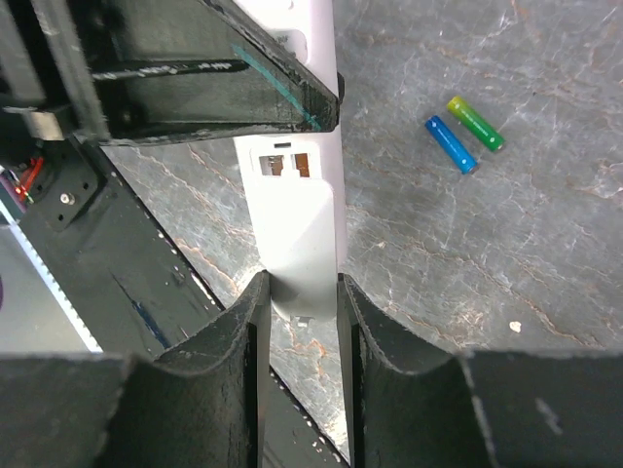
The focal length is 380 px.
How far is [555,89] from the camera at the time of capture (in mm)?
234

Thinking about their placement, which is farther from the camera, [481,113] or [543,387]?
[481,113]

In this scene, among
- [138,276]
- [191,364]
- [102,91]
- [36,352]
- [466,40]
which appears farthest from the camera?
[36,352]

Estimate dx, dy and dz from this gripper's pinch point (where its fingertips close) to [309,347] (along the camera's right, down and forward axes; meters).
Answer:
(0.002, 0.065, 0.130)

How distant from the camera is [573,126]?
0.755ft

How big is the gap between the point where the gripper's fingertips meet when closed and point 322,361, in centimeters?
14.7

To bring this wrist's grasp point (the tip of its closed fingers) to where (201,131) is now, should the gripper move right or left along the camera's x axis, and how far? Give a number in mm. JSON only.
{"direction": "left", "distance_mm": 36}

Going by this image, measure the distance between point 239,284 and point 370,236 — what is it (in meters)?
0.108

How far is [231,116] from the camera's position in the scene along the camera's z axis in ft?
0.446

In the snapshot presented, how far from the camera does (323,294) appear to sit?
14.1 centimetres

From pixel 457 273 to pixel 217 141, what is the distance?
0.677 ft

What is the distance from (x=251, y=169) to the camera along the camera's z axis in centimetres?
15.7

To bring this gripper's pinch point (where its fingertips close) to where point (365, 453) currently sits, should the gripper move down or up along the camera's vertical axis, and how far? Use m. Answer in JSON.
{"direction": "down", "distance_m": 0.028}

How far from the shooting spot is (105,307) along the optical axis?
0.334m

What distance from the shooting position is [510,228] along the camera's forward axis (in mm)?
240

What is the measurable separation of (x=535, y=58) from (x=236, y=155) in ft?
0.710

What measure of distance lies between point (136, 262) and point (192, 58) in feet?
0.796

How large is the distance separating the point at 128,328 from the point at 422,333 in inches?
9.60

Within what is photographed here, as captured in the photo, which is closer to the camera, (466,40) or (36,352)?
(466,40)

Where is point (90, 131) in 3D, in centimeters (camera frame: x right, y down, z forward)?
(-7.5, -3.5, 12.8)

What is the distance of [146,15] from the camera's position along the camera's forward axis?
4.69 inches

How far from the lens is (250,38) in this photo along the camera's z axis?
0.120 m

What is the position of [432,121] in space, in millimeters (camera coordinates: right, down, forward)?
(80, -73, 246)

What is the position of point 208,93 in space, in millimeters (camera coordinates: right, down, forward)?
(-35, -49, 132)

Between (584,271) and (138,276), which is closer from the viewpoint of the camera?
(584,271)

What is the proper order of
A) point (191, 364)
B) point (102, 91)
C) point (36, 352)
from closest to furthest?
point (191, 364) → point (102, 91) → point (36, 352)

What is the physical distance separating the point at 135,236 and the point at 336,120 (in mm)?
253
